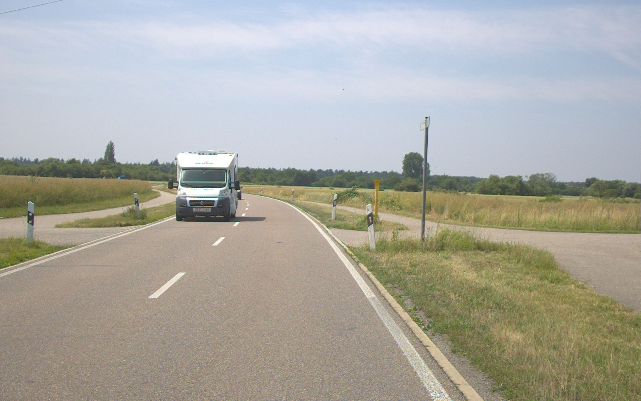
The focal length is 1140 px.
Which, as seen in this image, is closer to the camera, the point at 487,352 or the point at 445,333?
the point at 487,352

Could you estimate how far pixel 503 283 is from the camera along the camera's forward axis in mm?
17849

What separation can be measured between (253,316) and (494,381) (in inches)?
169

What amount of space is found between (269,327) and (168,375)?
3.02 meters

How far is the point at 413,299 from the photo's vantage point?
49.9 feet

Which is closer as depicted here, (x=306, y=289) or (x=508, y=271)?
(x=306, y=289)

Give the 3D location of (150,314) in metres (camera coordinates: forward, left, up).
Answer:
(12.98, 1.91, -1.33)

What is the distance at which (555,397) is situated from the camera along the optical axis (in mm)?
8130

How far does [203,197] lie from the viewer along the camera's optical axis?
43908 mm

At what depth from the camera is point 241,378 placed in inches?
345

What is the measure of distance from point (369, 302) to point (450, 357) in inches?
162

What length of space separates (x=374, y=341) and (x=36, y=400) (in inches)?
154

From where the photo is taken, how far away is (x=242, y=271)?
19.0 metres

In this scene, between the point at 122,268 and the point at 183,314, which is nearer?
the point at 183,314

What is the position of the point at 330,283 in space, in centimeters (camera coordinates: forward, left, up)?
(1702, -18, -128)

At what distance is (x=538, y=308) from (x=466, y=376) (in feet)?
16.8

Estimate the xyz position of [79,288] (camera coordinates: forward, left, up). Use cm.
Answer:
(1590, 332, -128)

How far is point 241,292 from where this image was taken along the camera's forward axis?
15521mm

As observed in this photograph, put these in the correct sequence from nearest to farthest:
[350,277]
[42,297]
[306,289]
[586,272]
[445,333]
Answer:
[445,333], [42,297], [306,289], [350,277], [586,272]

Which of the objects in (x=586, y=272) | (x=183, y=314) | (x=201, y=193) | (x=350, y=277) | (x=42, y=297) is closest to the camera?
(x=183, y=314)

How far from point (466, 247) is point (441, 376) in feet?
54.9

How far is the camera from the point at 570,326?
12.4m

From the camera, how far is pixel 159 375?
29.4 ft
